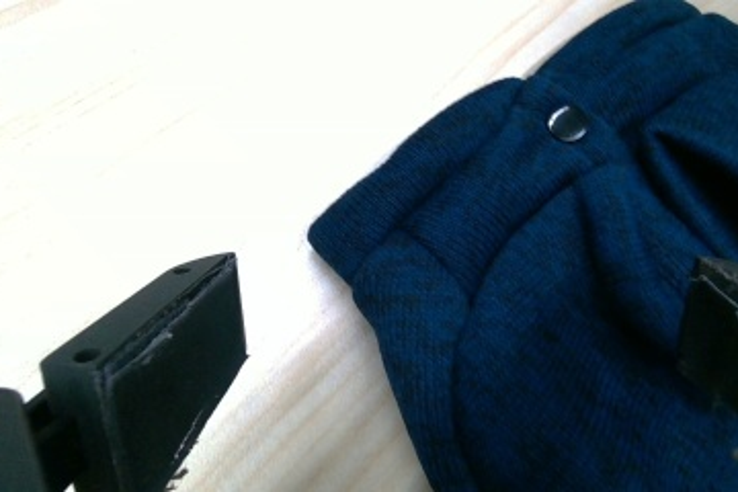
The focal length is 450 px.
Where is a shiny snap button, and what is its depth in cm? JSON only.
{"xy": [568, 124], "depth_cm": 13.8}
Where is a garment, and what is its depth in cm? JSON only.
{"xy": [558, 285], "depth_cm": 11.7}
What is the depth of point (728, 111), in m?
0.136
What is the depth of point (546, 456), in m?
0.104
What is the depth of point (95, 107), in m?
0.146
